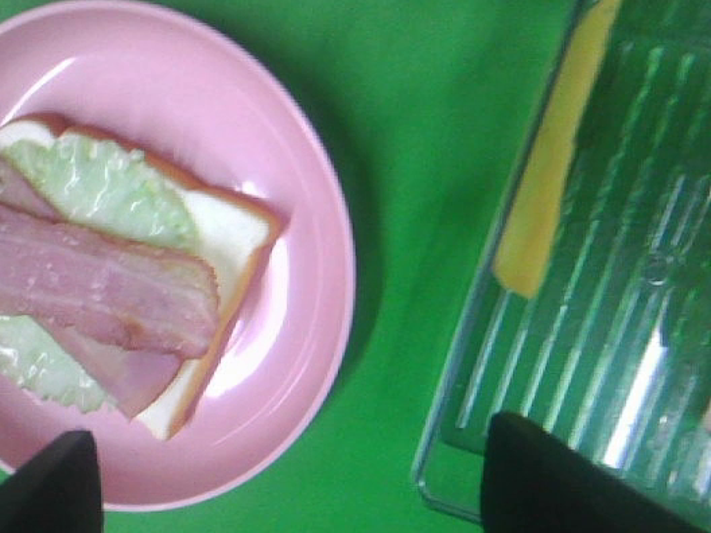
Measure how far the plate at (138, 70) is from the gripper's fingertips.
21.4 centimeters

